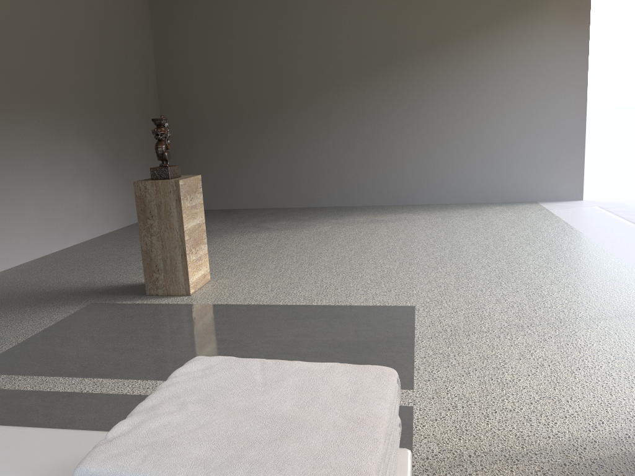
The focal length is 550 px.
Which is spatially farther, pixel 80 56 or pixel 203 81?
pixel 203 81

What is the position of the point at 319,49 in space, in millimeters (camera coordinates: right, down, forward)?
(18, -2094, 6302)

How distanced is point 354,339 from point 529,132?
4.47m

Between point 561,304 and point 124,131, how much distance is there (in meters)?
4.82

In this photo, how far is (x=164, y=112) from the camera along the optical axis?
22.2 feet

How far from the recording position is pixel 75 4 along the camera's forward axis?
5.16m

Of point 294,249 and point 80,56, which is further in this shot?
point 80,56

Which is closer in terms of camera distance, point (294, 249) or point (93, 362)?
point (93, 362)

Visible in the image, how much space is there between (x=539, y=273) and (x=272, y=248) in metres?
2.05

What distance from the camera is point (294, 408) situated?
26.2 inches

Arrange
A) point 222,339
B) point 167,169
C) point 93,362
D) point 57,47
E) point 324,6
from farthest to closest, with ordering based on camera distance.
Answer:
point 324,6, point 57,47, point 167,169, point 222,339, point 93,362

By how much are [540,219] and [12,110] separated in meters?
4.63

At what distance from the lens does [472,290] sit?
313 cm

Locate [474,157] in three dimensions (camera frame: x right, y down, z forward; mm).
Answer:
(1775, -848, 6232)

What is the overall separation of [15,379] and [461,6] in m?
5.54

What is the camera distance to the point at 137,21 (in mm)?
6280

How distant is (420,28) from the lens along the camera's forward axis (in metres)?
6.06

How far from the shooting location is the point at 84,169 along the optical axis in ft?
17.2

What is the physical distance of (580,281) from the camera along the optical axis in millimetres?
3196

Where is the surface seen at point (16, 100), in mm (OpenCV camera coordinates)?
(-2394, -1048, 4372)

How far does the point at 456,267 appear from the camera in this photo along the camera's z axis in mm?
3629

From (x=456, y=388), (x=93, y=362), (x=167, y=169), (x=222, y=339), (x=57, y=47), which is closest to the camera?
(x=456, y=388)

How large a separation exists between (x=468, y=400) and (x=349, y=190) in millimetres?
4776
